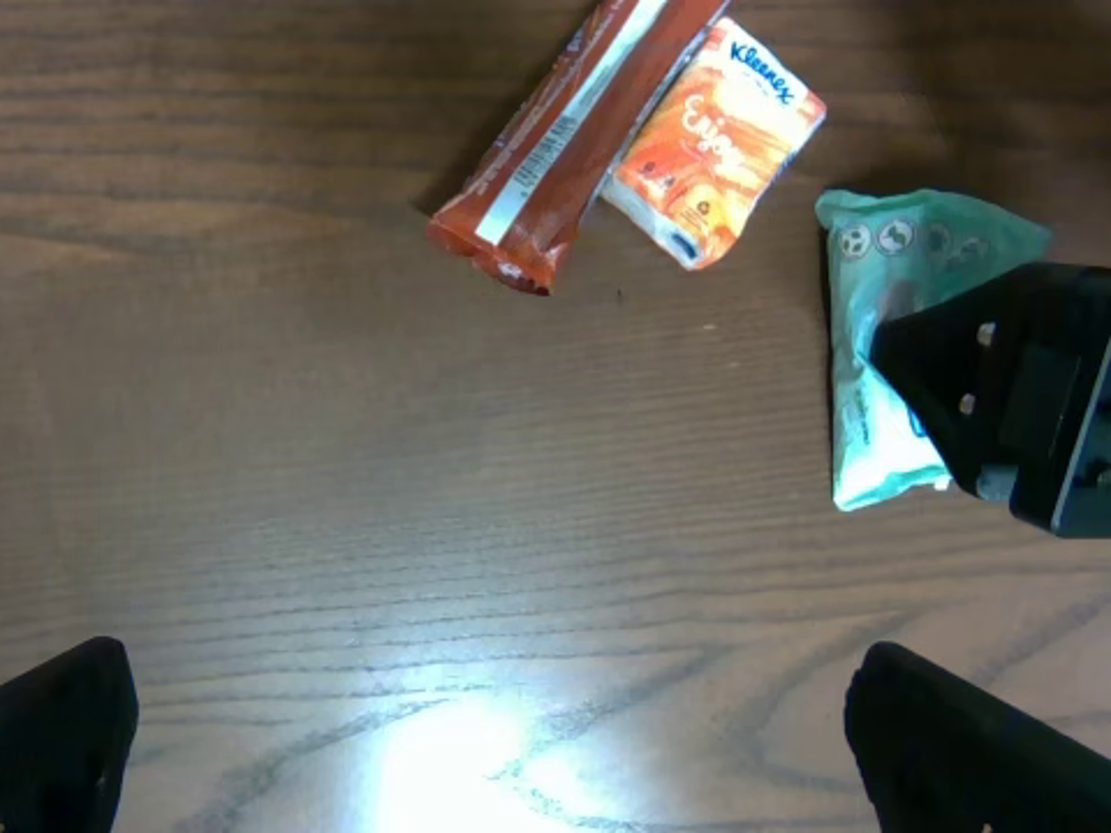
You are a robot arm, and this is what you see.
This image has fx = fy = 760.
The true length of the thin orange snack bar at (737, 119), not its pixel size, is 0.073 meters.
